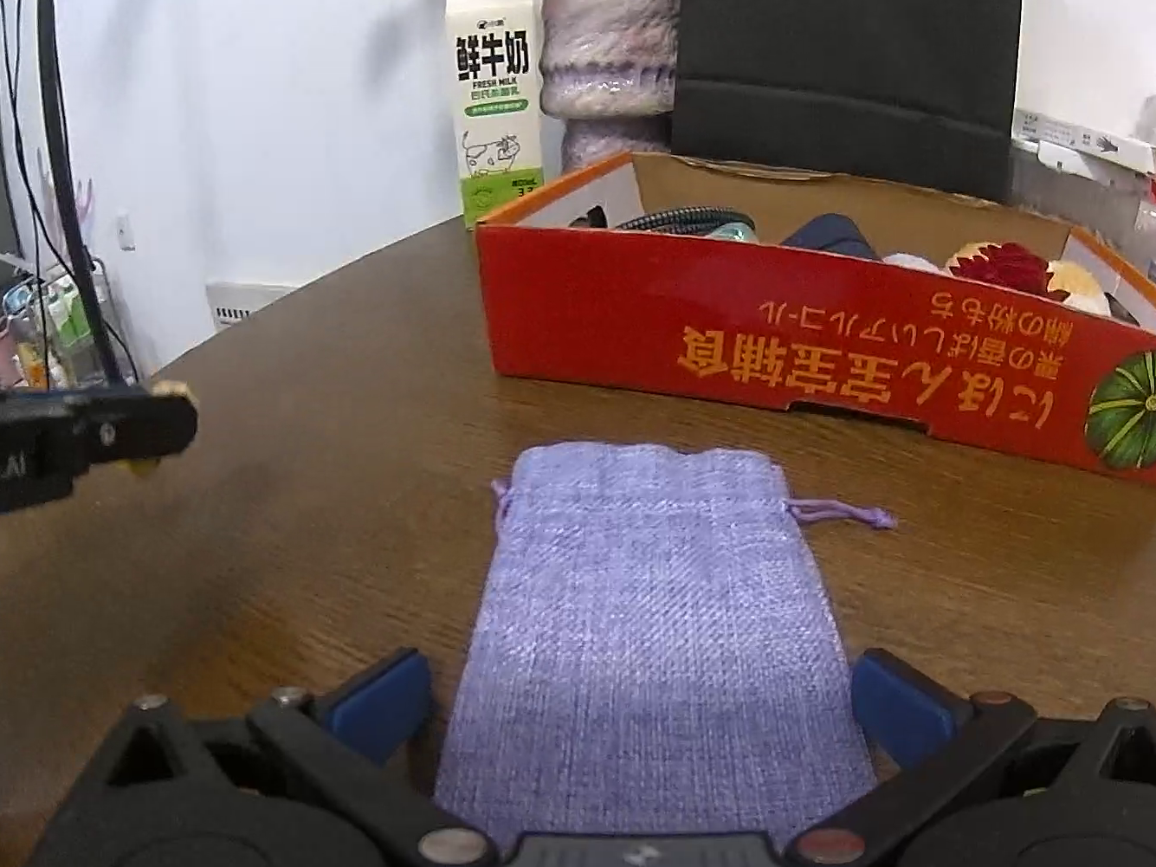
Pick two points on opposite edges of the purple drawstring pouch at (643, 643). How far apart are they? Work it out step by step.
Real size ~ 9.6 cm
Endpoints: (469, 644), (842, 642)
Apparent size = sqrt((842 - 469)**2 + (644 - 642)**2) = 373 px
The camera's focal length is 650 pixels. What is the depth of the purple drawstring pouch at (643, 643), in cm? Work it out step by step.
Distance from the camera = focal length * real size / apparent size = 650 * 9.6 / 373 = 16.7 cm
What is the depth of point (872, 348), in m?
0.23
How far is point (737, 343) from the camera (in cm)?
24.1
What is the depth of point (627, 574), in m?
0.17
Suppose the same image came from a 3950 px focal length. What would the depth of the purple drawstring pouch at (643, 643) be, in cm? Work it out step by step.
Distance from the camera = focal length * real size / apparent size = 3950 * 9.6 / 373 = 101.7 cm
